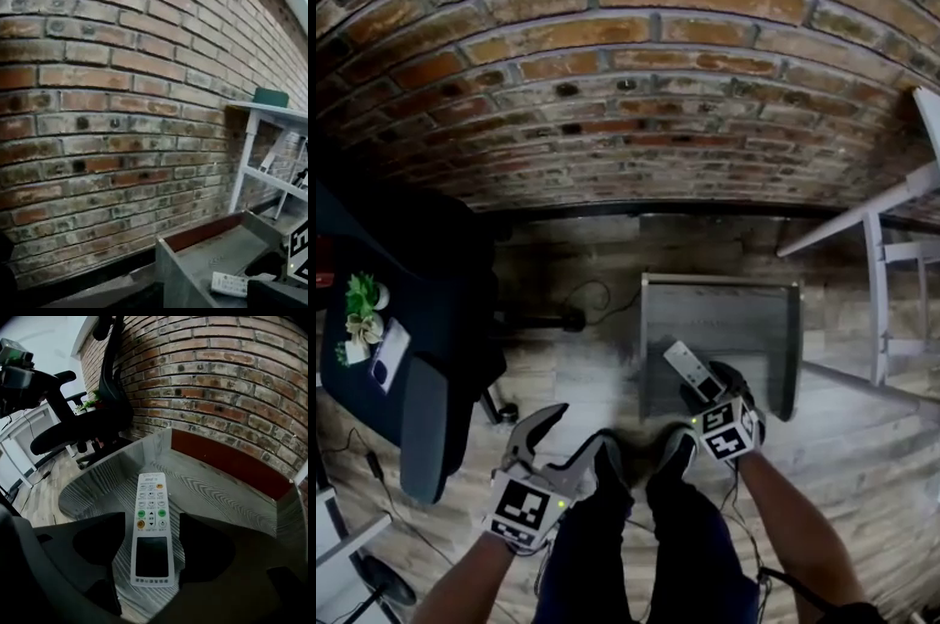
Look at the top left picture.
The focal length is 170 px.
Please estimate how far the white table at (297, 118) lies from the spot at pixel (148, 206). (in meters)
0.626 meters

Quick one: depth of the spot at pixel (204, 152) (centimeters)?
69.4 centimeters

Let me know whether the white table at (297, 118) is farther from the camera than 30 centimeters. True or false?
True

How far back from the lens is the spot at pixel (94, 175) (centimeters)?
51.6 centimeters

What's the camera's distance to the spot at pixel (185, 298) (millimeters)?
229 millimeters

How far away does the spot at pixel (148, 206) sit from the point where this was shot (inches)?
24.9 inches

